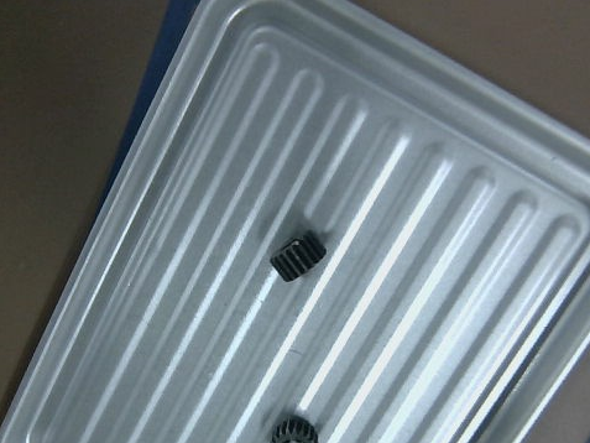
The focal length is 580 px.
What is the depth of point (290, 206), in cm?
23.5
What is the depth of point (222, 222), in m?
0.24
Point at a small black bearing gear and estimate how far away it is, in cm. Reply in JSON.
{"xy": [295, 438], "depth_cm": 24.7}
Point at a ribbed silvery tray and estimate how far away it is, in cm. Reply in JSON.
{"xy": [486, 234], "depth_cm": 23.2}
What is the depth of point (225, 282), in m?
0.24
